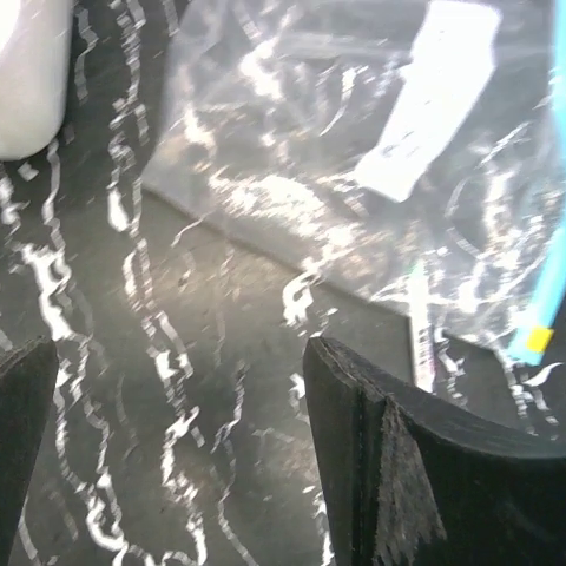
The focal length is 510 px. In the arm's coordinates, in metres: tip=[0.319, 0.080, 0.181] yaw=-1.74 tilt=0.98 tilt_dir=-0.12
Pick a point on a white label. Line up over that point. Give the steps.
White label: pixel (447, 73)
Going straight down, the gripper lands at: (209, 342)
Gap right in the image ~ 0.149 m
Gap up in the image ~ 0.165 m
Image right, in the arm's axes = (cos(yaw), sin(yaw)) = (cos(-1.74), sin(-1.74)) = (-0.168, -0.986)
Image up, in the arm's axes = (-sin(yaw), cos(yaw)) = (0.986, -0.168)
Move = gap right * image right + gap up * image up = 0.149 * (-0.168, -0.986) + 0.165 * (0.986, -0.168) = (0.138, -0.175) m
Target = tip + move = (0.319, 0.080) + (0.138, -0.175) = (0.457, -0.095) m
Distance to move = sqrt(0.138**2 + (-0.175)**2) = 0.223 m
Lined up before moving (within 0.02 m)? 0.223 >= 0.02, so no
